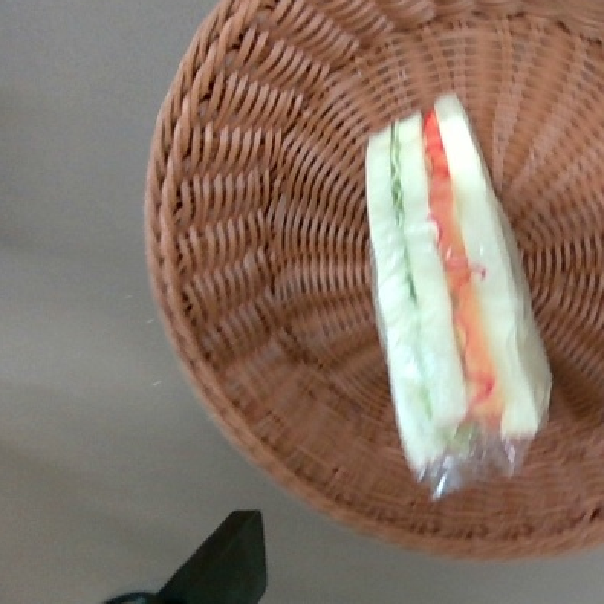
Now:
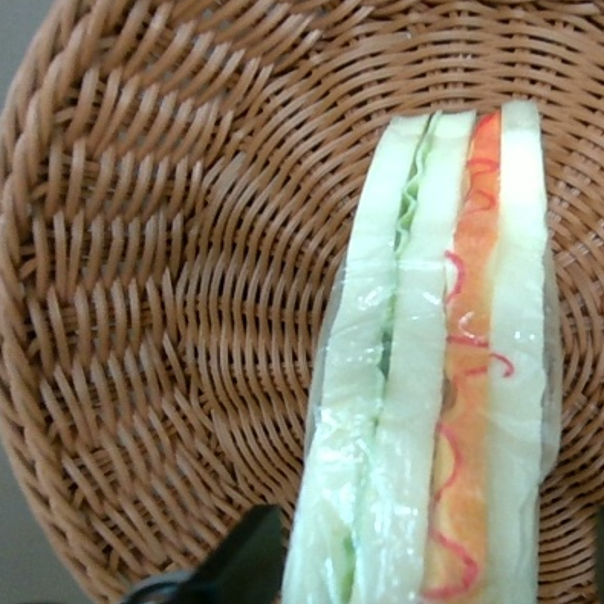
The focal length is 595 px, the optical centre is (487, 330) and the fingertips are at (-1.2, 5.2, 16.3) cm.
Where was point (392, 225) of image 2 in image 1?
[391, 210]
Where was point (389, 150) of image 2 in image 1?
[374, 163]
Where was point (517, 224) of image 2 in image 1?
[464, 182]
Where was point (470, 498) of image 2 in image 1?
[479, 348]
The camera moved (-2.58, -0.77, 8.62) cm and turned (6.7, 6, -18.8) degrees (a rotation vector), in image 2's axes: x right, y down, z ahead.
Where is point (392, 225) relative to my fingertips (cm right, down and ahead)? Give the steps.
Same point in image 1: (391, 210)
Lens distortion: small
Corrected for the turn = (391, 210) rotated by (-6.7, -6, 18.8) degrees = (362, 244)
Parallax in x = 362 - 392 = -30 px
Pixels from centre = 362 - 487 = -125 px
Depth = (focal length * move right - pixels from centre * move ahead) / parallax = (595 * (-2.58) - (-125) * 8.62) / (-30) = (-1535.1 - (-1077.5)) / (-30) = -457.6 / (-30) = 15.3 cm
Right of the camera = (x - centre x) * depth / focal length = (392 - 487) * 15.3 / 595 = -2.4 cm
Down from the camera = (y - centre y) * depth / focal length = (225 - 330) * 15.3 / 595 = -2.7 cm
From the fingertips = (right, down, depth) - fingertips = (-2.4, -2.7, 15.3) - (-1.2, 5.2, 16.3) = (-1.2, -7.9, -1.0) cm
Between the fingers? no
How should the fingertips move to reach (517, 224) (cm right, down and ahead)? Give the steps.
Same point in image 1: (464, 182)
Lens distortion: small
Corrected for the turn = (464, 182) rotated by (-6.7, -6, 18.8) degrees = (441, 243)
Parallax in x = 441 - 517 = -76 px
Pixels from centre = 441 - 487 = -46 px
Depth = (focal length * move right - pixels from centre * move ahead) / parallax = (595 * (-2.58) - (-46) * 8.62) / (-76) = (-1535.1 - (-396.52)) / (-76) = -1138.58 / (-76) = 15.0 cm
Right of the camera = (x - centre x) * depth / focal length = (517 - 487) * 15.0 / 595 = 0.8 cm
Down from the camera = (y - centre y) * depth / focal length = (224 - 330) * 15.0 / 595 = -2.7 cm
From the fingertips = (right, down, depth) - fingertips = (0.8, -2.7, 15.0) - (-1.2, 5.2, 16.3) = (2.0, -7.9, -1.3) cm
Between the fingers? no
